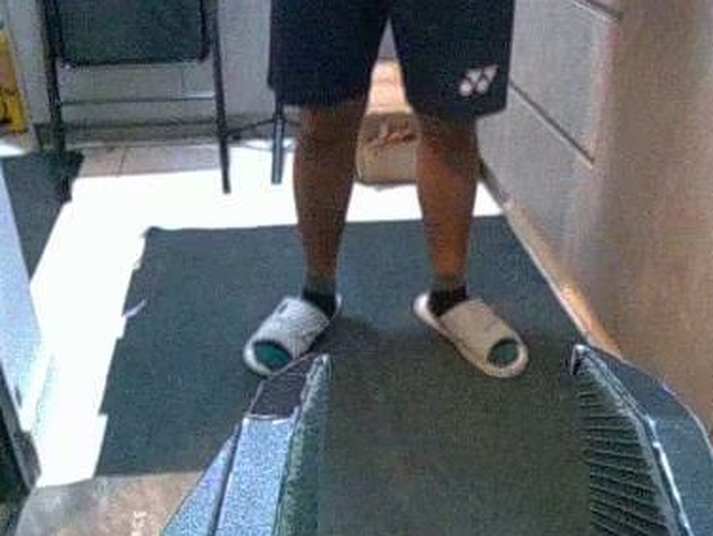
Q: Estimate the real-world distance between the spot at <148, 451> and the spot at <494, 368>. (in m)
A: 0.59 m
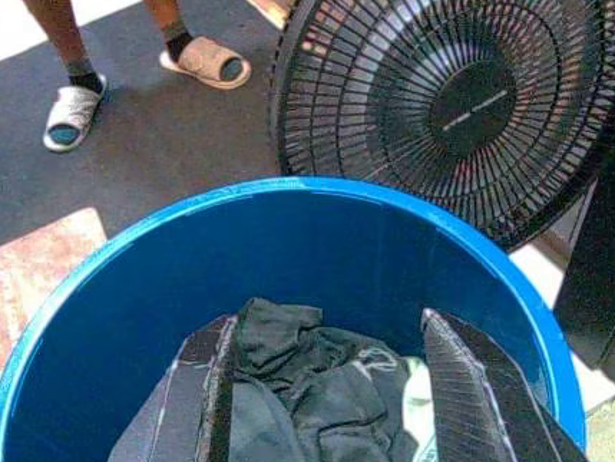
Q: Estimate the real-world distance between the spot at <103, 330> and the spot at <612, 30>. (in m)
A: 0.48 m
